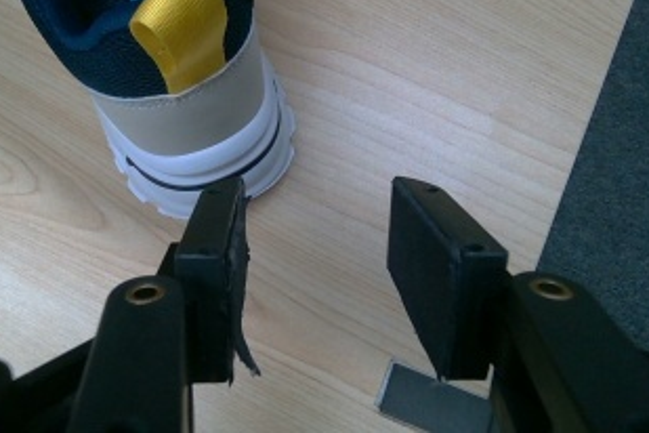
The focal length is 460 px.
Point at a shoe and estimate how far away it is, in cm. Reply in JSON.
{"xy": [171, 45], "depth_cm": 11.0}
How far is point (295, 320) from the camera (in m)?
0.20
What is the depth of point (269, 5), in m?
0.24
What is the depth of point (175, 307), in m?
0.07
